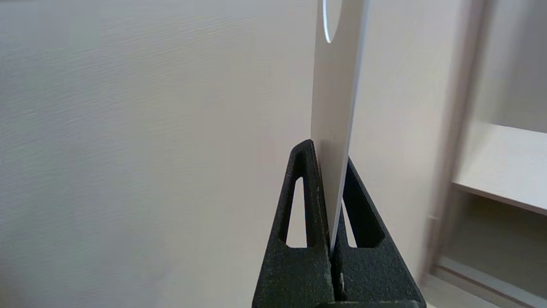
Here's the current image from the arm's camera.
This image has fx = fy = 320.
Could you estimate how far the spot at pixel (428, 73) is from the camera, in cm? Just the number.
55
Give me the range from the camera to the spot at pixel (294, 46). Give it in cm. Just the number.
23
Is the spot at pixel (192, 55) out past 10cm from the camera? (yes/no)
yes
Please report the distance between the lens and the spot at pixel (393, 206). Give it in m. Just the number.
0.56
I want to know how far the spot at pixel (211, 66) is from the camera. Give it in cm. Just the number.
18
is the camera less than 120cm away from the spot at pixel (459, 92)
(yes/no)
yes
